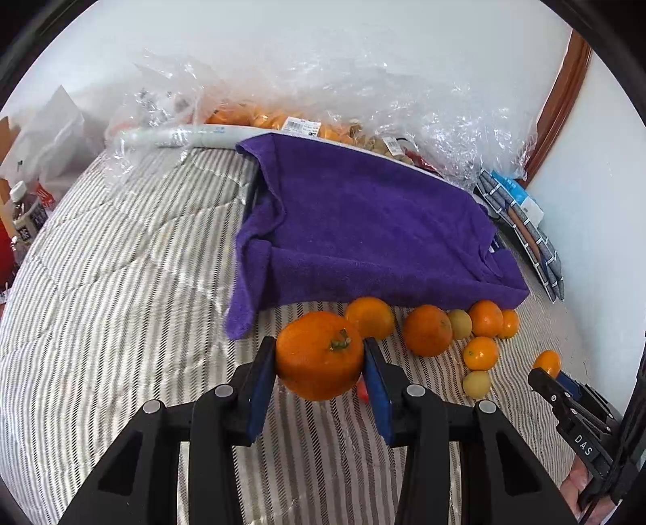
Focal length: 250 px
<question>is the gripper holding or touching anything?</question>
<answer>Looks like a large orange between its fingers</answer>
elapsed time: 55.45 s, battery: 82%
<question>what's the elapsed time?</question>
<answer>55.45 s</answer>
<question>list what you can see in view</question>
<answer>Several orange fruits, a few small yellowish-brown round items, a purple cloth, clear plastic bags, bottles, a striped quilted surface and black gripper fingers.</answer>
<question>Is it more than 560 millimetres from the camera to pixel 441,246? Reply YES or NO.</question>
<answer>NO</answer>
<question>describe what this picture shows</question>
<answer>A wide-angle wrist view of a black gripper over a striped quilted surface, with citrus-like fruit at its fingertips and a purple cloth and plastic bags behind.</answer>
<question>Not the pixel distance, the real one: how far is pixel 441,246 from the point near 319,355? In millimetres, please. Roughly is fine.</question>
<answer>235 millimetres</answer>
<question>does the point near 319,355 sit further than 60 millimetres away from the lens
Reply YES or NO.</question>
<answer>YES</answer>
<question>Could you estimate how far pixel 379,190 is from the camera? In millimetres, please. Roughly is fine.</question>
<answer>302 millimetres</answer>
